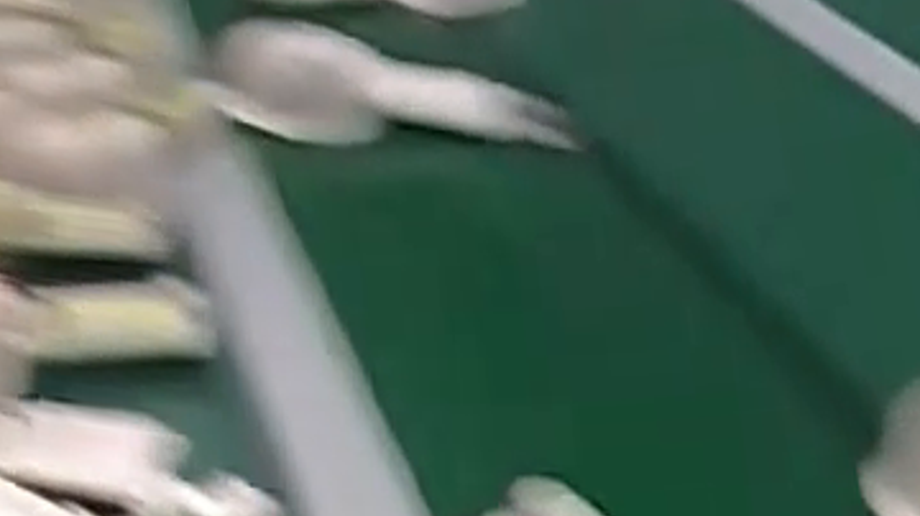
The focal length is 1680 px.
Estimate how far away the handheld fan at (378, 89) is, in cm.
101.1
